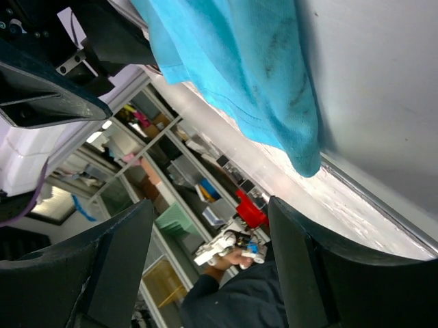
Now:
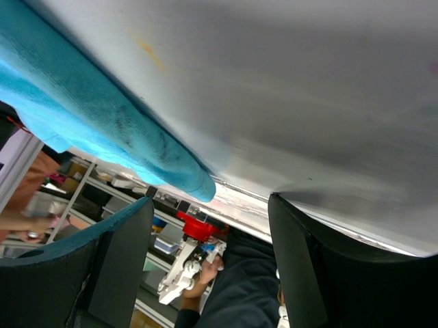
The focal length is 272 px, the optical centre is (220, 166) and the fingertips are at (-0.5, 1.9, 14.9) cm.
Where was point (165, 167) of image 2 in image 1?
[286, 119]
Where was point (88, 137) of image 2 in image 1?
[216, 62]
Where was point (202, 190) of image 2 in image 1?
[308, 161]
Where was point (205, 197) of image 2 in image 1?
[307, 171]
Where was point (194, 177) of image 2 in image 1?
[309, 142]
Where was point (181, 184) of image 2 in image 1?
[290, 145]
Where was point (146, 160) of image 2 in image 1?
[267, 105]
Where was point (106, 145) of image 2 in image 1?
[230, 77]
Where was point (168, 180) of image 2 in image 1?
[280, 136]
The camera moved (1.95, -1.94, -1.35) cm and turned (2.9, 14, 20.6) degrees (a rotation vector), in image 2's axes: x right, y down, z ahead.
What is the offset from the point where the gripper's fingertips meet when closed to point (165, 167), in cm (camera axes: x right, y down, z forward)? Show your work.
Match in image 1: (286, 119)
Lens distortion: small
With the camera's turn undone = (286, 119) rotated by (-2.9, -14, -20.6) degrees = (202, 126)
Shift in y = 126 - 167 = -41 px
Pixels from centre = 126 - 166 = -40 px
Depth = (focal length * move down - pixels from centre * move ahead) / shift = (272 * (-1.94) - (-40) * (-1.35)) / (-41) = (-527.68 - 54) / (-41) = -581.68 / (-41) = 14.2 cm
Right of the camera = (x - centre x) * depth / focal length = (165 - 220) * 14.2 / 272 = -2.9 cm
Down from the camera = (y - centre y) * depth / focal length = (167 - 166) * 14.2 / 272 = 0.1 cm
Offset = (right, down, depth) - fingertips = (-2.9, 0.1, 14.2) - (-0.5, 1.9, 14.9) = (-2.4, -1.8, -0.7) cm
Between the fingers? maybe
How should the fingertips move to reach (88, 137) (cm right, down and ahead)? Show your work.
Match in image 1: (216, 62)
Lens distortion: small
With the camera's turn undone = (216, 62) rotated by (-2.9, -14, -20.6) degrees = (114, 93)
Shift in y = 93 - 137 = -44 px
Pixels from centre = 93 - 166 = -73 px
Depth = (focal length * move down - pixels from centre * move ahead) / shift = (272 * (-1.94) - (-73) * (-1.35)) / (-44) = (-527.68 - 98.55) / (-44) = -626.23 / (-44) = 14.2 cm
Right of the camera = (x - centre x) * depth / focal length = (88 - 220) * 14.2 / 272 = -6.9 cm
Down from the camera = (y - centre y) * depth / focal length = (137 - 166) * 14.2 / 272 = -1.5 cm
Offset = (right, down, depth) - fingertips = (-6.9, -1.5, 14.2) - (-0.5, 1.9, 14.9) = (-6.4, -3.4, -0.7) cm
Between the fingers? no
